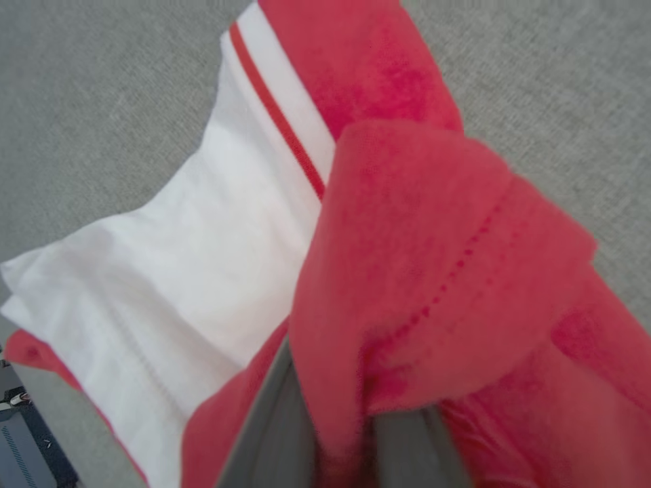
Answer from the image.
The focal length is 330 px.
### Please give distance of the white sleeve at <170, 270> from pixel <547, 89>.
approximately 13.6 centimeters

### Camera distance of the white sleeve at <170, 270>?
approximately 12.1 centimeters

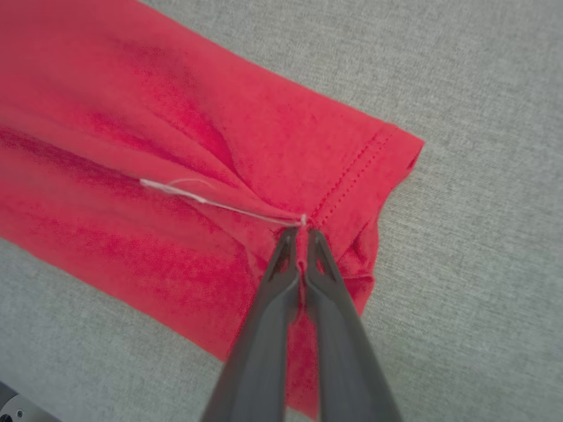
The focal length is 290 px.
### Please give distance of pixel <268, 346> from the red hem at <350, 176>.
approximately 7.3 centimeters

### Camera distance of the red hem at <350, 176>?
approximately 11.3 centimeters

